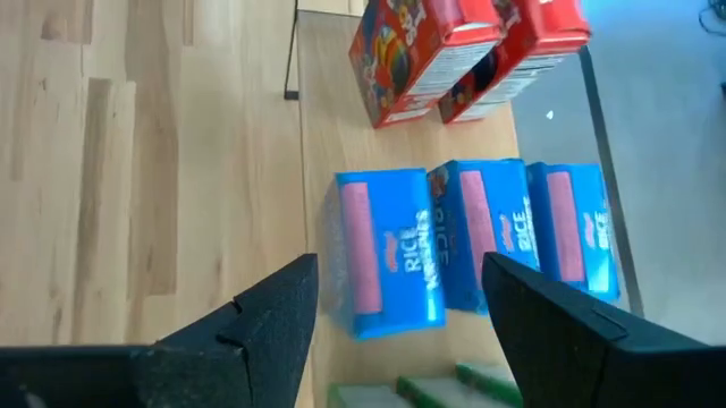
**Question:** Compare the spot at pixel (254, 385) with the spot at pixel (170, 73): which one is closer to the camera?
**Answer:** The spot at pixel (254, 385)

**Question:** Less than 30 in from the camera: is that where the spot at pixel (153, 218) is?
**Answer:** Yes

**Question:** How far does the camera sit from the spot at pixel (514, 256)?
**Answer:** Approximately 6.7 in

